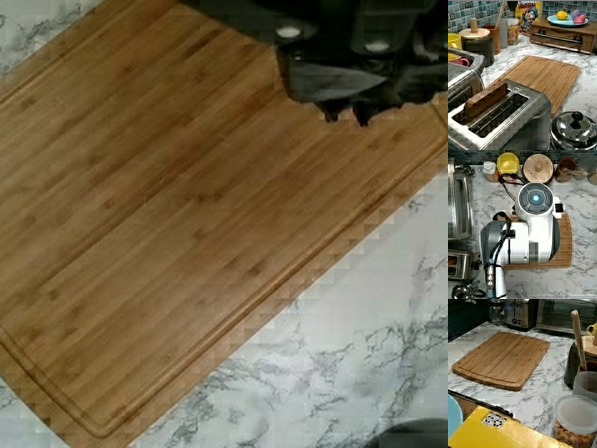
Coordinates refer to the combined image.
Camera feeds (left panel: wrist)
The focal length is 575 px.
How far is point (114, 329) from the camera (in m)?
0.445
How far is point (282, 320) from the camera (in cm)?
45.5
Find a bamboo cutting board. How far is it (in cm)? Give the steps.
Location: (159, 215)
Endpoints: (52, 41), (282, 303)
Span in the image = √((282 − 52)² + (303 − 41)²) = 349 px
True span ≈ 29.1 cm
Depth = focal length × true span ÷ span in the image = 575 × 29.1 ÷ 349 = 47.9 cm
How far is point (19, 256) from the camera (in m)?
0.455
